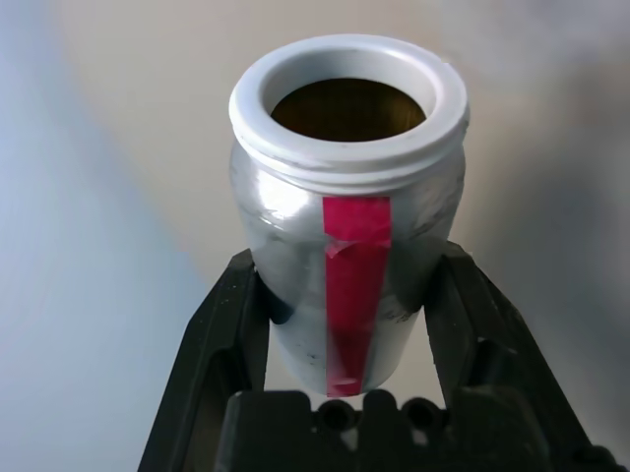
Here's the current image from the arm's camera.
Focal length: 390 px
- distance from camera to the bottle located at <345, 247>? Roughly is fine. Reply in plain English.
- Estimated at 0.07 meters.
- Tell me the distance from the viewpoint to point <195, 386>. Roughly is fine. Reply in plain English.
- Close to 0.07 meters.
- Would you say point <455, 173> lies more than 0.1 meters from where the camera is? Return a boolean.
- false
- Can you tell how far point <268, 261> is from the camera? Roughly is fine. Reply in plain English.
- That's 0.09 meters.
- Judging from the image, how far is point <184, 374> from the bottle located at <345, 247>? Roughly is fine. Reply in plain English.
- It comes to 0.04 meters.
